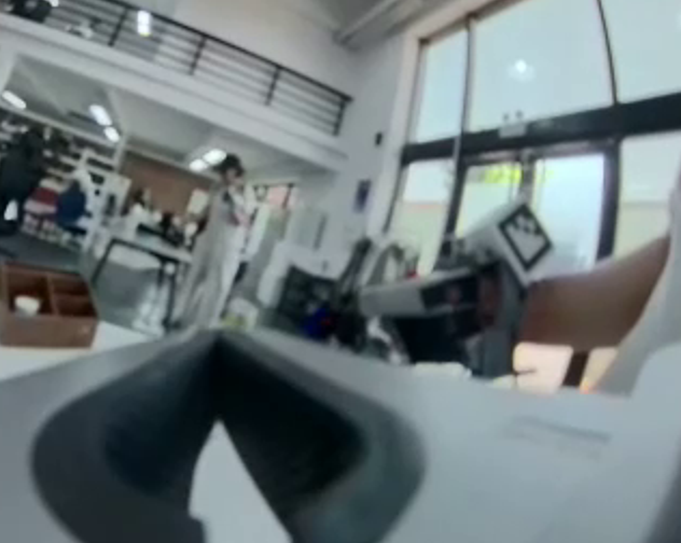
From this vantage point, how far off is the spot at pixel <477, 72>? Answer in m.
3.57 m or so.
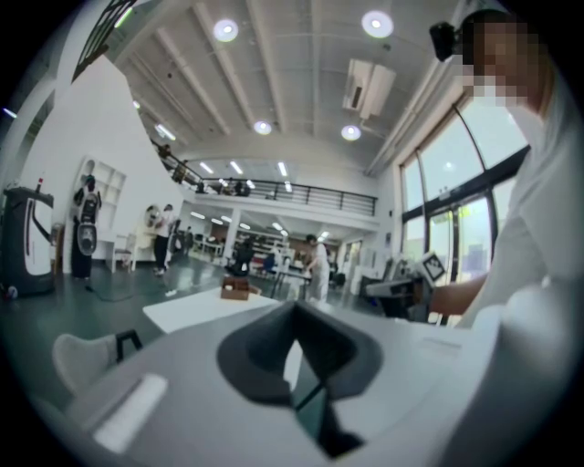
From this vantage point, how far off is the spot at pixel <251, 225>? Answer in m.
7.45 m or so.
